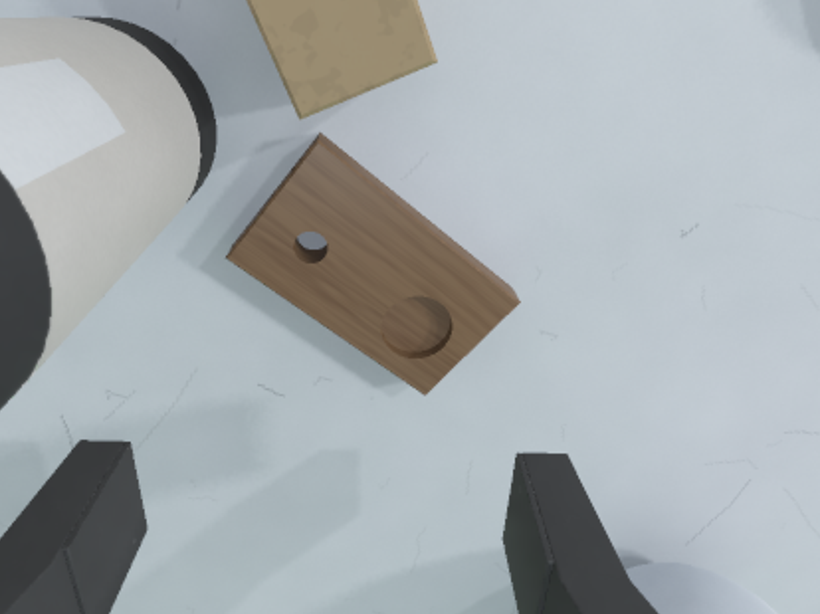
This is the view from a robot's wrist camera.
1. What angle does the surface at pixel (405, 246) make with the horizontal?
roughly 0°
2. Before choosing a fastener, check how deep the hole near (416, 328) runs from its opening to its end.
roughly 0.3 centimetres
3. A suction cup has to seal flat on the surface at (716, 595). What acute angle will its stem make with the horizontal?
roughly 12°
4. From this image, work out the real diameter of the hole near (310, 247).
roughly 0.8 centimetres
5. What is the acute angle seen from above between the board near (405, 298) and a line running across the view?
roughly 41°
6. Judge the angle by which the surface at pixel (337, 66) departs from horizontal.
roughly 0°
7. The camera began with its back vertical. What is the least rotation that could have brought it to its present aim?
roughly 62°
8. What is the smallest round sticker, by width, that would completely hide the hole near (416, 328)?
roughly 1.7 centimetres
